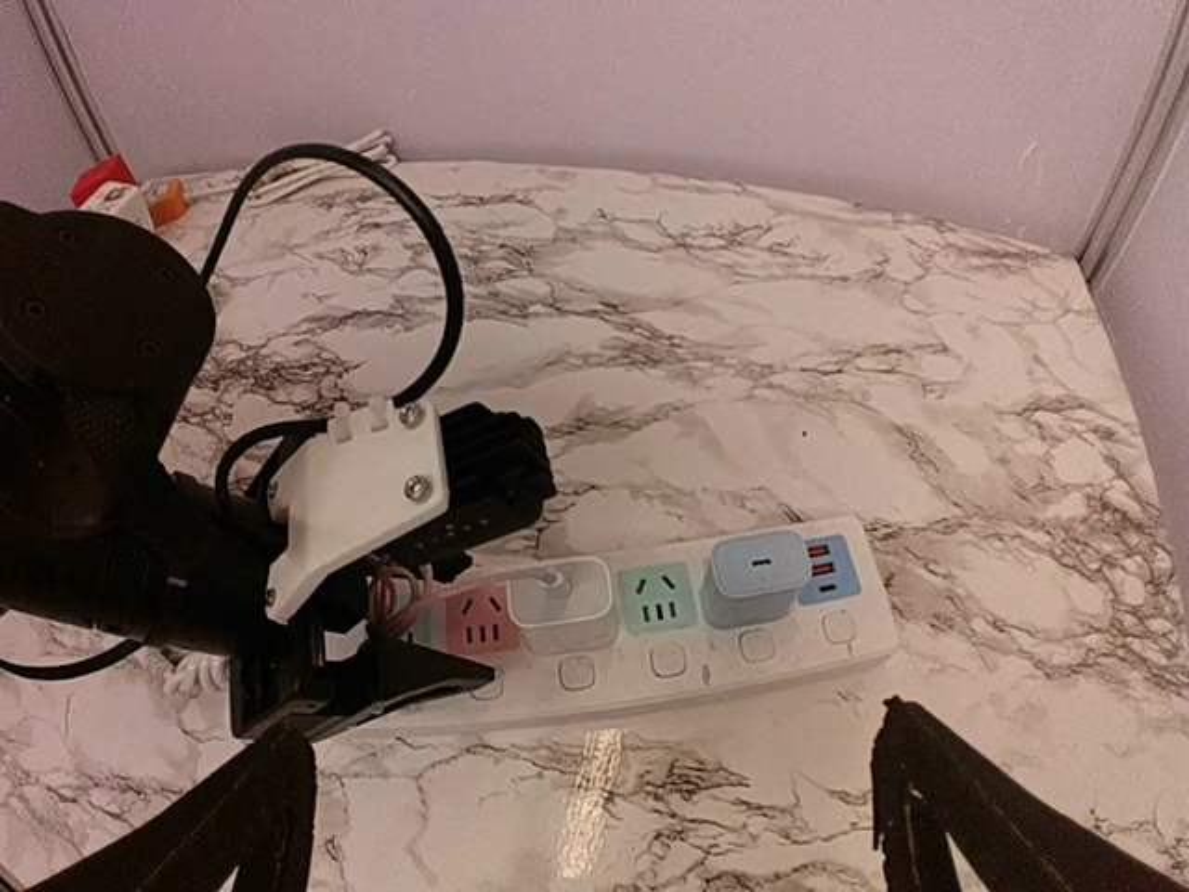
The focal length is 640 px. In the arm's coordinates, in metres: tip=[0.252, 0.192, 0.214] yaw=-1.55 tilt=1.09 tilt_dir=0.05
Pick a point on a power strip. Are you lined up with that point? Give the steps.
Power strip: at (666, 658)
Where the gripper would land if lowered straight down: (612, 823)
Gap right in the image ≈ 0.027 m
Gap up in the image ≈ 0.072 m
Image right, in the arm's axes = (cos(yaw), sin(yaw)) = (cos(-1.55), sin(-1.55)) = (0.021, -1.000)
Image up, in the arm's axes = (-sin(yaw), cos(yaw)) = (1.000, 0.021)
Move = gap right · image right + gap up · image up = 0.027 · (0.021, -1.000) + 0.072 · (1.000, 0.021) = (0.073, -0.025) m
New position = tip + move = (0.252, 0.192) + (0.073, -0.025) = (0.325, 0.167) m
Distance to move = √(0.073² + (-0.025)²) = 0.077 m
Lined up (within 0.02 m)? 0.077 ≥ 0.02, so no
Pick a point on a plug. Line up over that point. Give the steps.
Plug: at (563, 599)
Where the gripper would land if lowered straight down: (612, 823)
Gap right in the image ≈ -0.015 m
Gap up in the image ≈ 0.086 m
Image right, in the arm's axes = (cos(yaw), sin(yaw)) = (cos(-1.55), sin(-1.55)) = (0.021, -1.000)
Image up, in the arm's axes = (-sin(yaw), cos(yaw)) = (1.000, 0.021)
Move = gap right · image right + gap up · image up = -0.015 · (0.021, -1.000) + 0.086 · (1.000, 0.021) = (0.086, 0.017) m
New position = tip + move = (0.252, 0.192) + (0.086, 0.017) = (0.338, 0.209) m
Distance to move = √(0.086² + 0.017²) = 0.088 m
Lined up before moving (within 0.02 m)? 0.088 ≥ 0.02, so no
